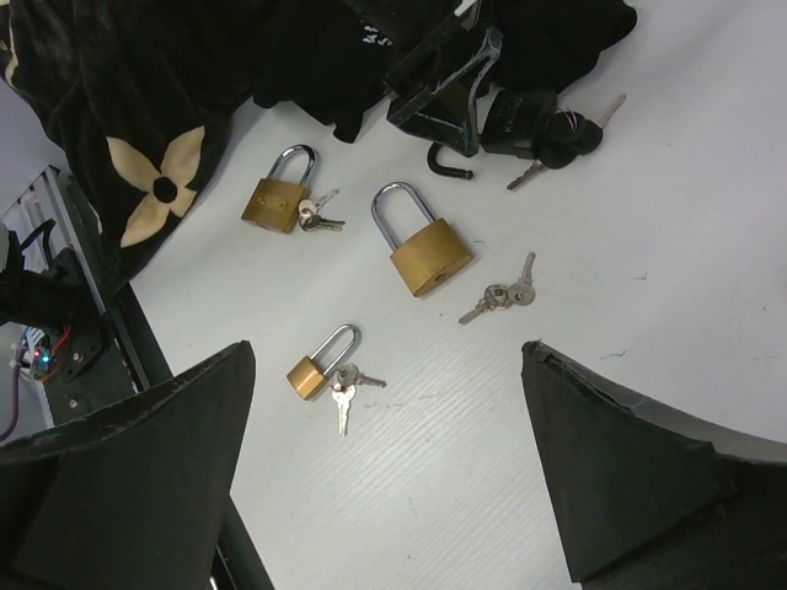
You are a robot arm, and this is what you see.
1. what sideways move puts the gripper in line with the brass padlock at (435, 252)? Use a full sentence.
The sideways correction needed to align the end effector with the brass padlock at (435, 252) is 3.7 cm right.
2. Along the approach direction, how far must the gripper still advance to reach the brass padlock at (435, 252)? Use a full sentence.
The remaining forward travel before the fingers are even with the brass padlock at (435, 252) is 19.2 cm.
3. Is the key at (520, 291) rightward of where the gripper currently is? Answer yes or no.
Yes
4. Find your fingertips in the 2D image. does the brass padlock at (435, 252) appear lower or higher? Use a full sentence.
The brass padlock at (435, 252) is higher in the 2D image.
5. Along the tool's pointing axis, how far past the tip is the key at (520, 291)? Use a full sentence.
Measured along the approach axis, the fingertips are short of the key at (520, 291) by 15.1 cm.
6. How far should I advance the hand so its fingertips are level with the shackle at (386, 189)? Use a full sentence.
Projected onto the approach axis, the distance from the fingertips to the shackle at (386, 189) comes to 28.2 cm.
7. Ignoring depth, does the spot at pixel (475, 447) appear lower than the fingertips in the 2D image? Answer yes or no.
Yes.
